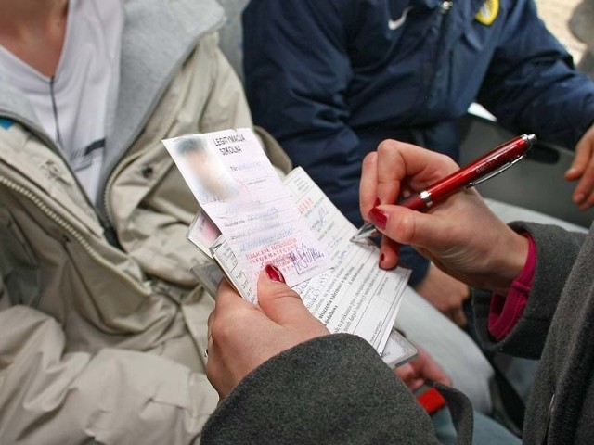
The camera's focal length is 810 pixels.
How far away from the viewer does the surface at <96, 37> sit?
The surface at <96, 37> sits about 59 centimeters away.
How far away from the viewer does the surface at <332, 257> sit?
The surface at <332, 257> sits about 45 centimeters away.
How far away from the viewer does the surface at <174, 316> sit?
The surface at <174, 316> sits about 56 centimeters away.
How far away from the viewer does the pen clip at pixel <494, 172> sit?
The pen clip at pixel <494, 172> sits about 48 centimeters away.
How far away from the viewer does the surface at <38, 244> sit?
The surface at <38, 244> sits about 50 centimeters away.
